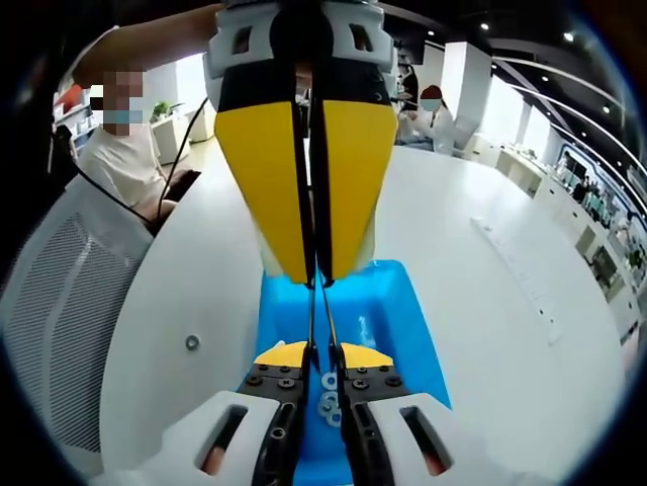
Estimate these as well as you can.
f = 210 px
**Question:** How far off is point x=284, y=109 from whoever took this picture?
1: 44mm 2: 17mm 3: 27mm 4: 10mm
**Answer:** 1

**Question:** Let me know the depth of point x=287, y=198.
1: 25mm 2: 47mm
**Answer:** 2

**Question:** Quick sanity check: point x=327, y=363 more than 200mm out from the camera?
1: No 2: Yes
**Answer:** 1

**Question:** Please estimate how far point x=284, y=109 lies from point x=507, y=206.
1: 1270mm 2: 198mm 3: 368mm 4: 683mm
**Answer:** 4

